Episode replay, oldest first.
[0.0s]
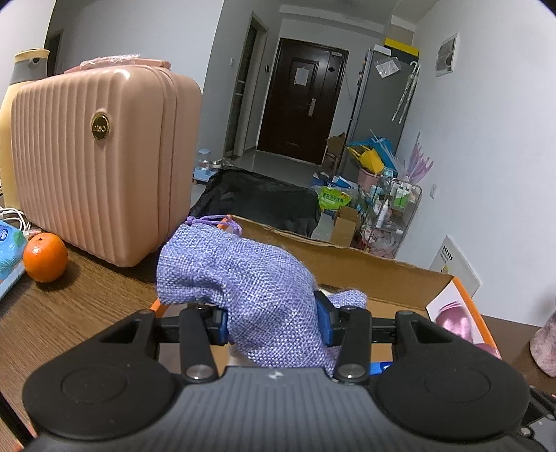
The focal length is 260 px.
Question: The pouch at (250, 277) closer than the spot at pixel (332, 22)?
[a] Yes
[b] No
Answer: a

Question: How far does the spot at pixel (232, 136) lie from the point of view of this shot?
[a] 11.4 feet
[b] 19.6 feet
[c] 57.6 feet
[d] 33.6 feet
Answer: a

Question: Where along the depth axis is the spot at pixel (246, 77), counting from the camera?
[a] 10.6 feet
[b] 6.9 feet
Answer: a

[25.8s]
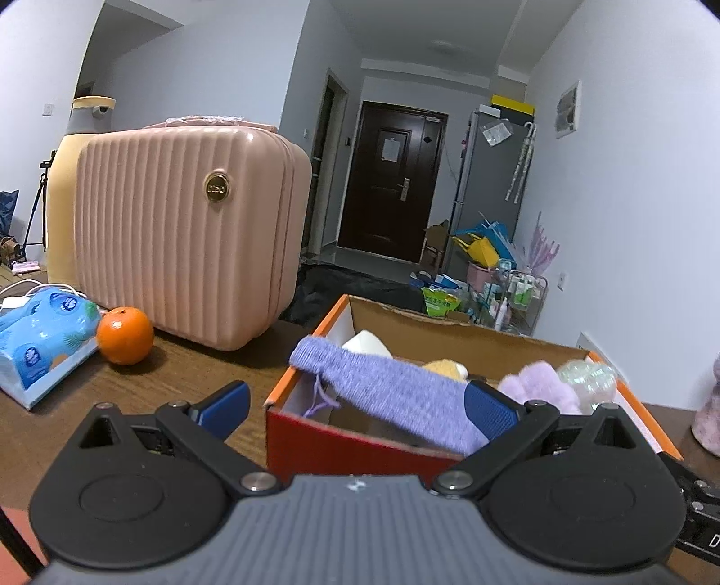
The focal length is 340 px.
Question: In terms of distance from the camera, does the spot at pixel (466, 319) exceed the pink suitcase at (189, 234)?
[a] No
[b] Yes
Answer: b

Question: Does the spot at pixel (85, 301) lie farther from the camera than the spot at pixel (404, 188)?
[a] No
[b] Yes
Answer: a

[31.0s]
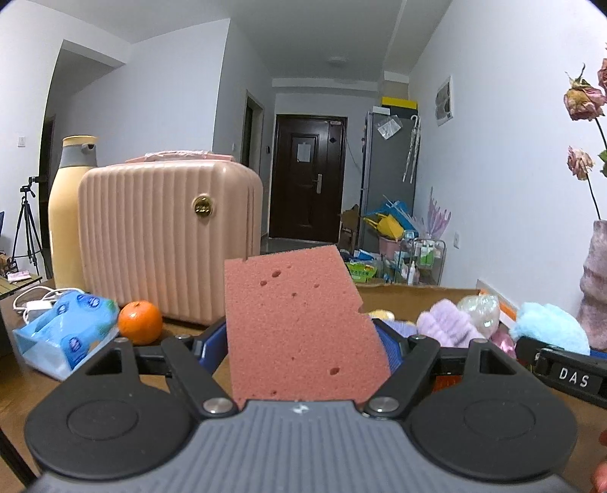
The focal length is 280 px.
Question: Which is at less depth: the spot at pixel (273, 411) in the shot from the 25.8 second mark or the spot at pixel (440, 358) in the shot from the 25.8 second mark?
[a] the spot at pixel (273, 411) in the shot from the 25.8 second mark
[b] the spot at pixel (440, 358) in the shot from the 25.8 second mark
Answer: a

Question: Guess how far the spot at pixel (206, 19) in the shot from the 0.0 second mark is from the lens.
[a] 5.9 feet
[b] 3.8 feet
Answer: a

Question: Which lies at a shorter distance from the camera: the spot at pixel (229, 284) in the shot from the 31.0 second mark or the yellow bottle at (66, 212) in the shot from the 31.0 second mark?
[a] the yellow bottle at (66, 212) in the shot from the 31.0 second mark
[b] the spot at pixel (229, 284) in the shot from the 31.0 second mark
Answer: b

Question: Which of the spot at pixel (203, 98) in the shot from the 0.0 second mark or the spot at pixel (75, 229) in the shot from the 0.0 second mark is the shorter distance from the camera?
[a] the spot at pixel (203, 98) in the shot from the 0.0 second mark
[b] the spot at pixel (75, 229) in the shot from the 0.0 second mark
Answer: b

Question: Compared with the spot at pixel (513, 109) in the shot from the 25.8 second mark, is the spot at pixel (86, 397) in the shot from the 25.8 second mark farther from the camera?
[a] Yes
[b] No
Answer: b

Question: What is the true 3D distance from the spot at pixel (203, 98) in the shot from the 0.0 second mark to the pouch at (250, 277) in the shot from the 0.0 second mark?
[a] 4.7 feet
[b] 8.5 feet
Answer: b

